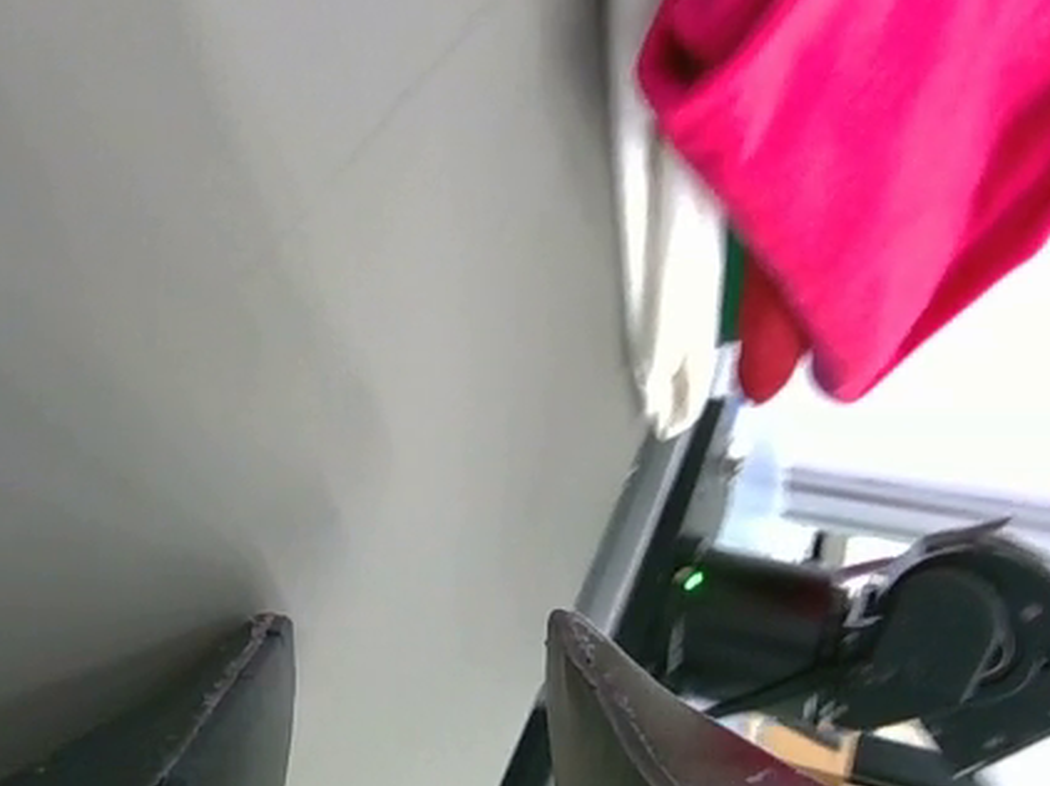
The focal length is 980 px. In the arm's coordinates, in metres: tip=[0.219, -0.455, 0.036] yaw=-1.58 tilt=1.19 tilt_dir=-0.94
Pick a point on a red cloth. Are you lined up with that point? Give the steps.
Red cloth: at (901, 95)
Where the gripper would land, going straight down: (292, 609)
Offset right in the picture ≈ 0.175 m
Offset up in the picture ≈ 0.091 m
Picture right, in the arm's axes = (cos(yaw), sin(yaw)) = (cos(-1.58), sin(-1.58)) = (-0.009, -1.000)
Picture up, in the arm's axes = (-sin(yaw), cos(yaw)) = (1.000, -0.009)
Move = offset right × picture right + offset up × picture up = 0.175 × (-0.009, -1.000) + 0.091 × (1.000, -0.009) = (0.089, -0.176) m
New position = tip + move = (0.219, -0.455) + (0.089, -0.176) = (0.308, -0.631) m
Distance to move = √(0.089² + (-0.176)²) = 0.197 m
Lined up (within 0.02 m)? 0.197 ≥ 0.02, so no
